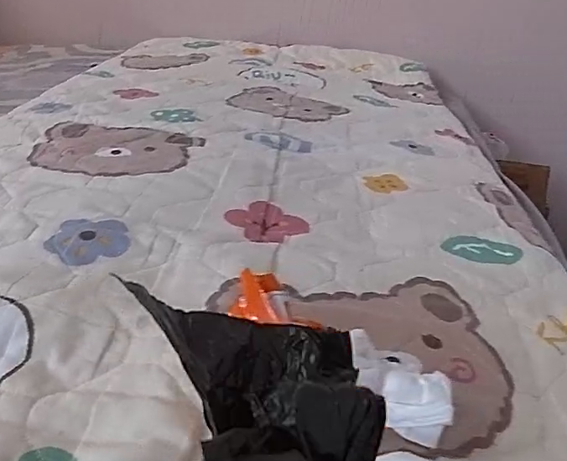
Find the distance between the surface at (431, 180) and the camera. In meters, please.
0.708
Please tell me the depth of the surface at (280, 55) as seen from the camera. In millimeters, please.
1451
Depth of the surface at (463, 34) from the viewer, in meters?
1.456
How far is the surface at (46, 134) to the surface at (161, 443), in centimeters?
57.8
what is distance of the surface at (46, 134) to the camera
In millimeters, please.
694
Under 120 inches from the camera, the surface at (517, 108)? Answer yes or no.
yes
